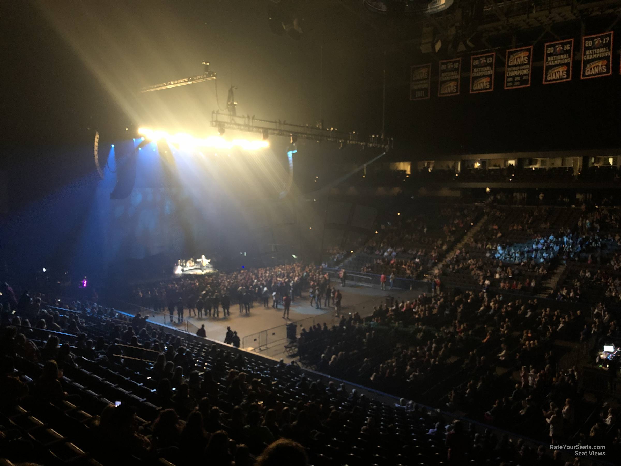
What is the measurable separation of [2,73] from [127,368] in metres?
11.6

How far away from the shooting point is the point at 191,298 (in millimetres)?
19578

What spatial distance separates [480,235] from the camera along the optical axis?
85.3ft

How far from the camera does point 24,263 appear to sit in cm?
2036

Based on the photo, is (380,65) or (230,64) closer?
(230,64)

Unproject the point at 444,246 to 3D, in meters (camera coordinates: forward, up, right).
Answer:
(26.19, -0.82, 8.12)

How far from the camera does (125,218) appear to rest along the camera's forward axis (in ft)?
86.8

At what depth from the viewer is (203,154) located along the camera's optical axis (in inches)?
1112

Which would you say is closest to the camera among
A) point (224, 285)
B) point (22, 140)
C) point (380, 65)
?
point (22, 140)

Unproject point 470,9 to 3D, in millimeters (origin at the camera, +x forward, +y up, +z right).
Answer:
(14766, 7617, 5441)

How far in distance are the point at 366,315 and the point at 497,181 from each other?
15.4 meters

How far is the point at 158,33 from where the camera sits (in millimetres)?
15398

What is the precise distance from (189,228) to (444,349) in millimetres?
22401

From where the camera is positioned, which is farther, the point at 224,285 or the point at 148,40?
the point at 224,285

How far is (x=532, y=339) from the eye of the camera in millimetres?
13609

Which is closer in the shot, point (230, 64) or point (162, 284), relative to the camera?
point (230, 64)

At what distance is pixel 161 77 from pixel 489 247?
61.6 ft

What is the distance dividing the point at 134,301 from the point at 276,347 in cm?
902

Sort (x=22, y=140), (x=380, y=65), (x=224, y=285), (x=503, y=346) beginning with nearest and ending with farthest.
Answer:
(x=503, y=346) < (x=22, y=140) < (x=224, y=285) < (x=380, y=65)

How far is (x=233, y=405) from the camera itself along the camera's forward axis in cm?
669

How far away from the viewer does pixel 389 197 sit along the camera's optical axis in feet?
109

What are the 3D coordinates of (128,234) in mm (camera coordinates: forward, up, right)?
(26562, -103, -11135)

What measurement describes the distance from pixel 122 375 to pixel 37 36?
459 inches
